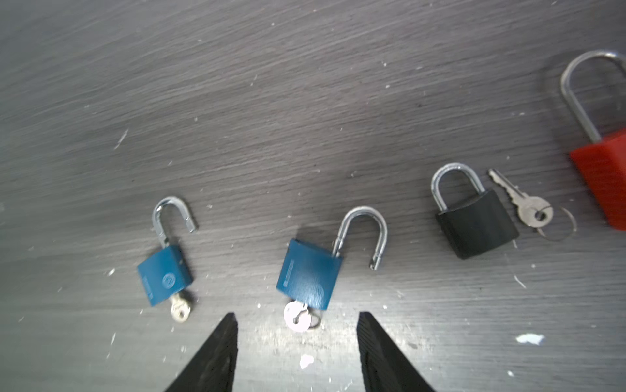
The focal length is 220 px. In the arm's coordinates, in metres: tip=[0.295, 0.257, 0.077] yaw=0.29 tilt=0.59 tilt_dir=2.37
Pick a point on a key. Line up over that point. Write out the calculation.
Key: at (297, 319)
Where the gripper would land: (320, 284)
Gap right in the picture ~ -0.018 m
Gap up in the picture ~ -0.026 m
Picture right, in the arm's axes = (cos(yaw), sin(yaw)) = (cos(0.29), sin(0.29)) = (0.958, 0.286)
Picture up, in the arm's axes = (-sin(yaw), cos(yaw)) = (-0.286, 0.958)
Move = gap right * picture right + gap up * picture up = -0.018 * (0.958, 0.286) + (-0.026) * (-0.286, 0.958) = (-0.010, -0.030) m
New position = tip + move = (0.295, 0.257) + (-0.010, -0.030) = (0.285, 0.227) m
Distance to move = sqrt((-0.010)**2 + (-0.030)**2) = 0.032 m
Already lined up (within 0.02 m)? 0.032 >= 0.02, so no
